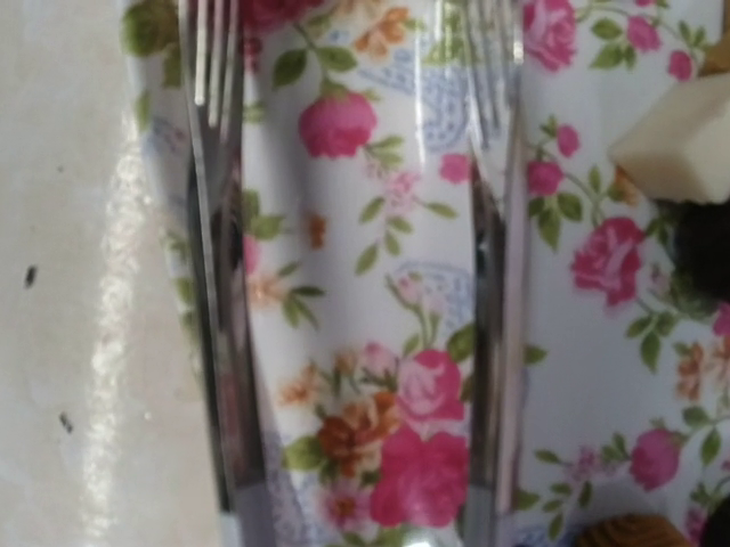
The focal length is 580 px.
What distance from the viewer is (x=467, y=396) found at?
0.123 m

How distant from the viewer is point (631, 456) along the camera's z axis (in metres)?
0.127

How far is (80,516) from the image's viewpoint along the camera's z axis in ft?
0.406

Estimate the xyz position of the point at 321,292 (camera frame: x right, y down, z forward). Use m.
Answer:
(-0.008, 0.004, 0.120)

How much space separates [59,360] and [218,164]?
5.8cm

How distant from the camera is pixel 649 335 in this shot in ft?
0.409

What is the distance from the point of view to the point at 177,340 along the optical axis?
0.402 feet

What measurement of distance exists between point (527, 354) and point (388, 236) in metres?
0.040

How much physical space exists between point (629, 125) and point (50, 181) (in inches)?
5.08

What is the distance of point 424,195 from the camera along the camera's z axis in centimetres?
12.0

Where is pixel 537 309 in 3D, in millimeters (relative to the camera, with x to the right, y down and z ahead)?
(39, 8, 123)

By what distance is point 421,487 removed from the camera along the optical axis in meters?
0.125

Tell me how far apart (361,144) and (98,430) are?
86mm

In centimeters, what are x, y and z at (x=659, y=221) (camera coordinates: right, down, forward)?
(6.8, -1.2, 12.3)

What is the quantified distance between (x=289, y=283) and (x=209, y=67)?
47 mm

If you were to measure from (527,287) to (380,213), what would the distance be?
0.035m

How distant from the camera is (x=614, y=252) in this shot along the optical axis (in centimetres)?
12.3

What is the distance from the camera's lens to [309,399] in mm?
122
